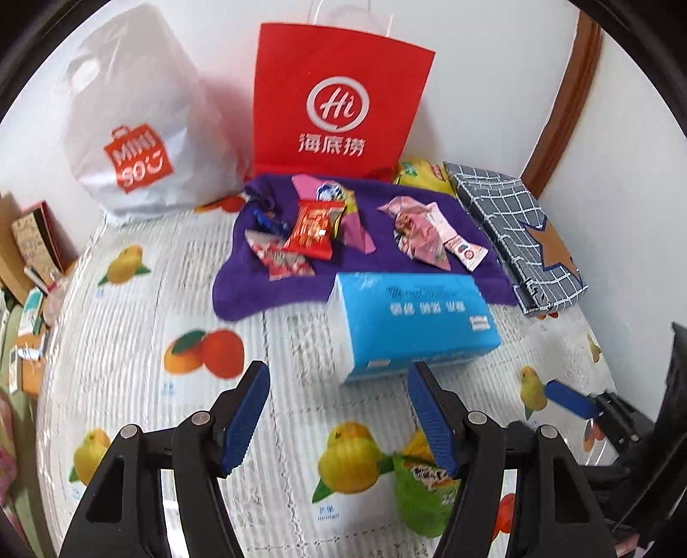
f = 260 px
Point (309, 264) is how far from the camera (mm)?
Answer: 287 mm
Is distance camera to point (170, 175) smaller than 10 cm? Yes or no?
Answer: no
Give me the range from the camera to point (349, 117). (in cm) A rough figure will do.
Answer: 30 cm
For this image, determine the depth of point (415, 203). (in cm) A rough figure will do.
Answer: 35 cm
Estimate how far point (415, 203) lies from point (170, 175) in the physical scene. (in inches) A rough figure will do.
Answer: 13 in
